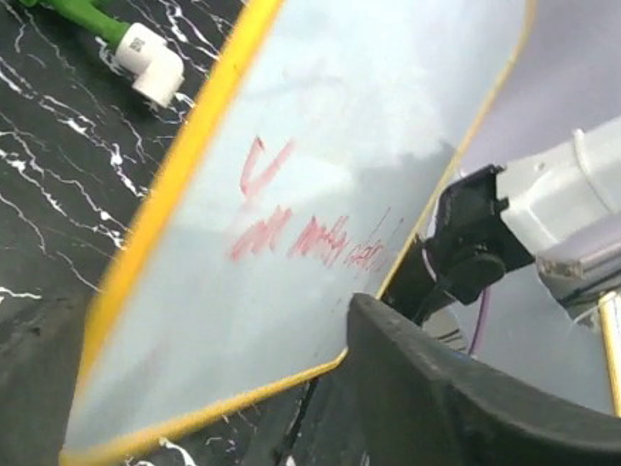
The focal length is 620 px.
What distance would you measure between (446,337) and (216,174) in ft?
1.66

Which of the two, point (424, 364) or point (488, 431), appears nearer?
point (488, 431)

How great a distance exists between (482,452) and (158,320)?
0.14m

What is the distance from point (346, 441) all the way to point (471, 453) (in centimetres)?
42.8

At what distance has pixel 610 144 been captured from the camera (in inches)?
18.16

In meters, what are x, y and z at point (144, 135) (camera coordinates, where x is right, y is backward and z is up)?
(-0.138, -0.496, 0.081)

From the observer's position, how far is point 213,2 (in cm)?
67.3

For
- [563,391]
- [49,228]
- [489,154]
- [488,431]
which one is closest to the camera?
[488,431]

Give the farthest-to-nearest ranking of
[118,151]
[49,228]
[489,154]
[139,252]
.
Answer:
[489,154], [118,151], [49,228], [139,252]

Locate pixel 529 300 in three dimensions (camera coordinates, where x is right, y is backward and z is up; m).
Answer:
(0.264, -0.799, -0.083)

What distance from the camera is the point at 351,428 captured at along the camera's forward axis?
1.615 feet

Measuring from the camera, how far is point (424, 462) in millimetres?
93

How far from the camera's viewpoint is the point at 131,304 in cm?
17.5

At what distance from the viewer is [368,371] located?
0.13m

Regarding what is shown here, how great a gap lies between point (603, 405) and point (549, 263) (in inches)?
7.63

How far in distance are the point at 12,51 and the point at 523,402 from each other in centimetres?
47.0

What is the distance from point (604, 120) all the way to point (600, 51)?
0.275ft

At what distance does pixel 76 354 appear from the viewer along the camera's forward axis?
0.13 metres

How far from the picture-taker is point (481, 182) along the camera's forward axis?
1.752 feet

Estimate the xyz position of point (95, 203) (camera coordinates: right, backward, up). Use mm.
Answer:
(-156, -430, 21)

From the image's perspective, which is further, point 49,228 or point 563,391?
point 563,391

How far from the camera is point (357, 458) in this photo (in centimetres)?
48.2

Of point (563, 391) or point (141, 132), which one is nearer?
point (141, 132)
